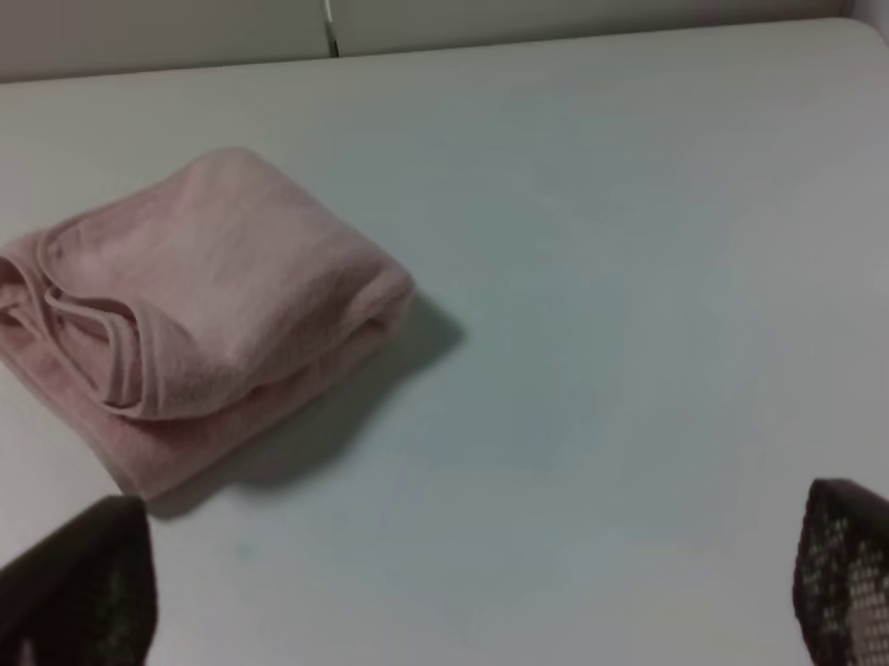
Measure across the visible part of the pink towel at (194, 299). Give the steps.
True size ≈ 17.9 cm
Opposite edges: (42, 398), (329, 212)
Size in the image = √((329 − 42)² + (398 − 212)²) = 342 px
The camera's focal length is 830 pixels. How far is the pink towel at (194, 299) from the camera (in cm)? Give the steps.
Depth = focal length × true size ÷ size in the image = 830 × 17.9 ÷ 342 = 43.4 cm
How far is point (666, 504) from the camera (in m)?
0.40
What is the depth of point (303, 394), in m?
0.44
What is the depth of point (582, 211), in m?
0.53
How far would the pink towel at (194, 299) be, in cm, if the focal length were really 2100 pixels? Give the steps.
Depth = focal length × true size ÷ size in the image = 2100 × 17.9 ÷ 342 = 109.9 cm
